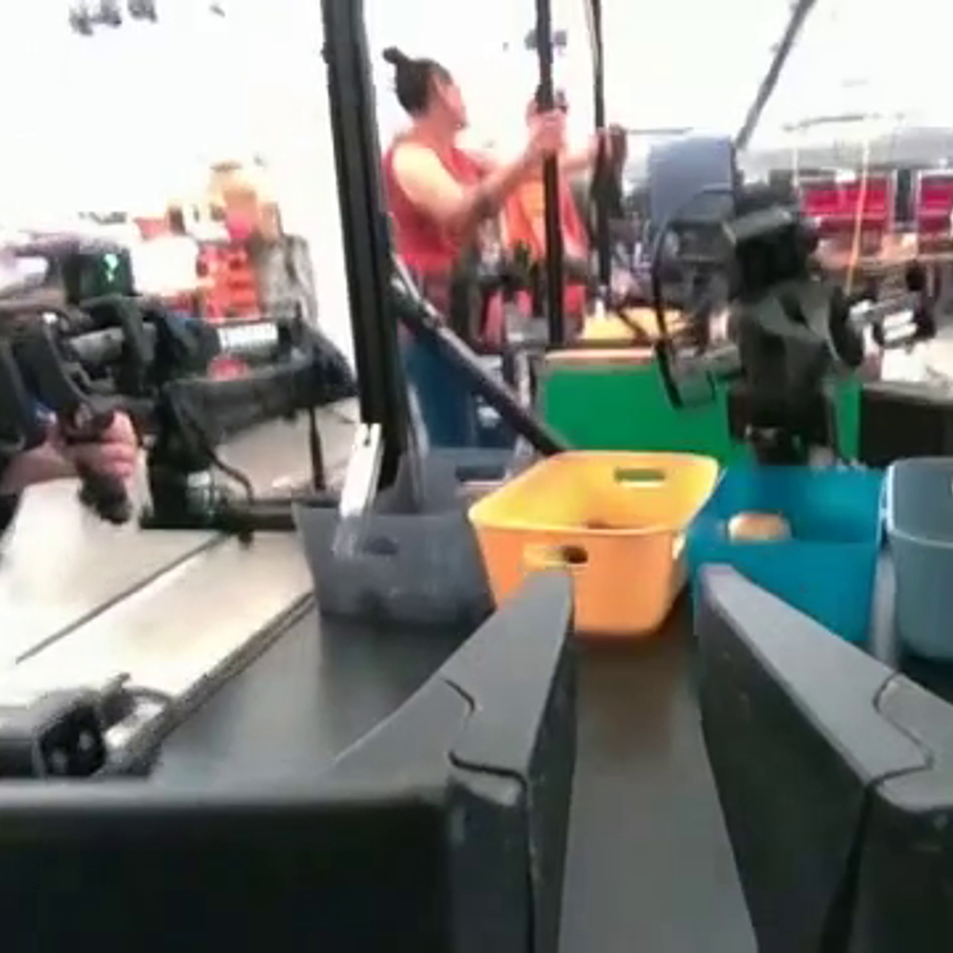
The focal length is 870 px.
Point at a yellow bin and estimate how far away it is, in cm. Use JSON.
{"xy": [607, 485], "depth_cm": 76.8}
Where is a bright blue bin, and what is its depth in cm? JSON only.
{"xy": [814, 567], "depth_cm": 54.2}
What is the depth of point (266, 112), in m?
4.158
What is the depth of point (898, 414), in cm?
258.7
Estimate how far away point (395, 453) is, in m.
0.821
